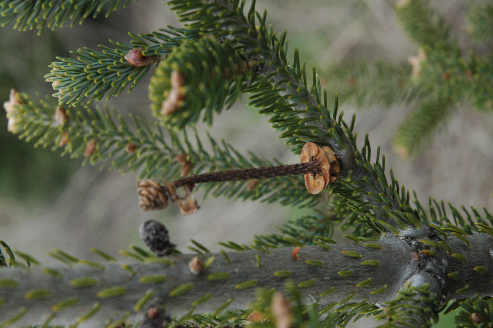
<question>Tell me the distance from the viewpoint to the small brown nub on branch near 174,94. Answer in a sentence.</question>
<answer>The small brown nub on branch near 174,94 is at a depth of 5.4 inches.</answer>
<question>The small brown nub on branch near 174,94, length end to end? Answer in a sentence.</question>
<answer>Measured along its longest side, the small brown nub on branch near 174,94 is about 0.5 inches.</answer>
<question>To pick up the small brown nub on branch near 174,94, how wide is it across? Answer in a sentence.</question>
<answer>The small brown nub on branch near 174,94 is approximately 0.2 inches in width.</answer>
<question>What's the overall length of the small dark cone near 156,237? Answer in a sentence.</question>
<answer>The estimated length of the small dark cone near 156,237 is 0.5 inches.</answer>
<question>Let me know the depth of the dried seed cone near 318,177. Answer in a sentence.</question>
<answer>The dried seed cone near 318,177 appears at a camera distance of 6.9 inches.</answer>
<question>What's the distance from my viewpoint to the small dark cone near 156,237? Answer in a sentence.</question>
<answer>The small dark cone near 156,237 appears at a camera distance of 5.6 inches.</answer>
